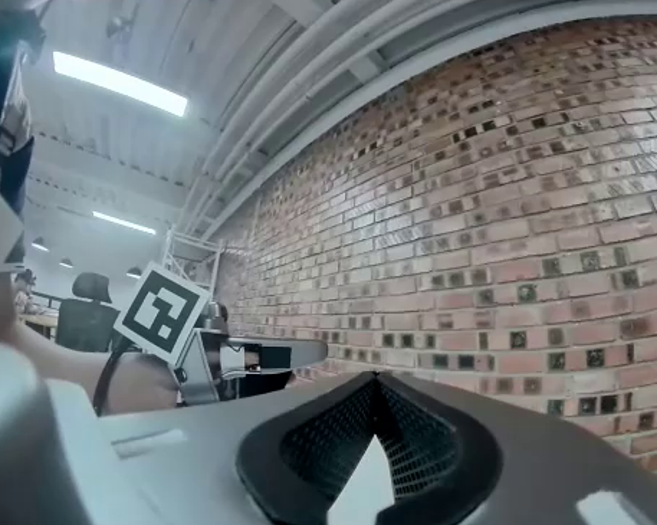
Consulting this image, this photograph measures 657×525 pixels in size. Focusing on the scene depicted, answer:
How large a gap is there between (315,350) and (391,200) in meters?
0.75

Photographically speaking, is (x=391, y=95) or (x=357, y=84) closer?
(x=391, y=95)

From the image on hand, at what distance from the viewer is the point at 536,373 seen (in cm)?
33.3

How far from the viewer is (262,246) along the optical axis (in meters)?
1.69

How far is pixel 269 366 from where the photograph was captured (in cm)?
19.2

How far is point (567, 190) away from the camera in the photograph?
350 millimetres

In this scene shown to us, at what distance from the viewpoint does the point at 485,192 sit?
542 millimetres

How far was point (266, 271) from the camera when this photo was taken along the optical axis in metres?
1.53

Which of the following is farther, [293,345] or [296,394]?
[293,345]

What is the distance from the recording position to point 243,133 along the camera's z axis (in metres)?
1.87

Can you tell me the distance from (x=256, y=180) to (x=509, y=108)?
7.572 ft

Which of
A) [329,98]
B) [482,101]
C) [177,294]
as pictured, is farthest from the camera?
[329,98]

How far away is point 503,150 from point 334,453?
2.748 feet

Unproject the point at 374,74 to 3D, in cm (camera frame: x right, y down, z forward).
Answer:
(24.8, -130.4, 120.8)

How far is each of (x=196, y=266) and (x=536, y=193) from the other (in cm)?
360.8

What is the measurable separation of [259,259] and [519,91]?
180.7 centimetres

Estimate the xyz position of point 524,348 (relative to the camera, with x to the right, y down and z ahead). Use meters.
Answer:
(0.473, 0.218, 0.374)

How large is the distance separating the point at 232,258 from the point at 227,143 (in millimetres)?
1146

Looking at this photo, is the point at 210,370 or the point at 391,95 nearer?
the point at 210,370

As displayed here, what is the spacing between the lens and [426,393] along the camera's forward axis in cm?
7.1

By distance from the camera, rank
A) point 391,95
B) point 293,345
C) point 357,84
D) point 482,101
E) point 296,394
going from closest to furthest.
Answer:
point 296,394
point 293,345
point 482,101
point 391,95
point 357,84

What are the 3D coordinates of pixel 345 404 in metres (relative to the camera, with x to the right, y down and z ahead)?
(0.005, 0.056, 0.075)

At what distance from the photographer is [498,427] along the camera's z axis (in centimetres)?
4.1
